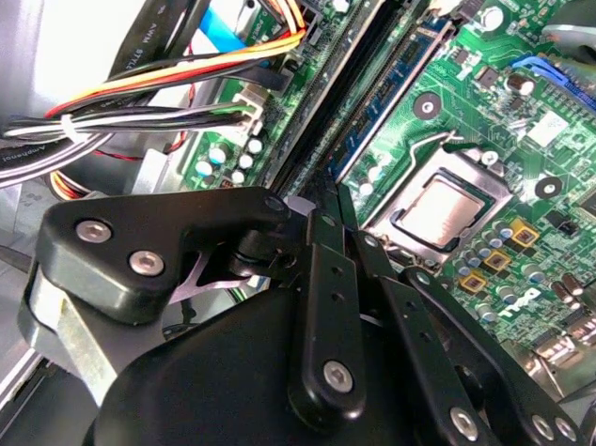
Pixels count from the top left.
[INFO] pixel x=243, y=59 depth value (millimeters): 115
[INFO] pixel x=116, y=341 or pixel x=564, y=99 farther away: pixel x=564, y=99
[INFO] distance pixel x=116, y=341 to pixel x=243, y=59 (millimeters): 88
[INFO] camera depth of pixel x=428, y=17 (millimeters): 131
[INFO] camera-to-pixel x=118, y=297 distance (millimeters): 68
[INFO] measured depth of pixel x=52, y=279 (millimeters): 72
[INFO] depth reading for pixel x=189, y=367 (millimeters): 62
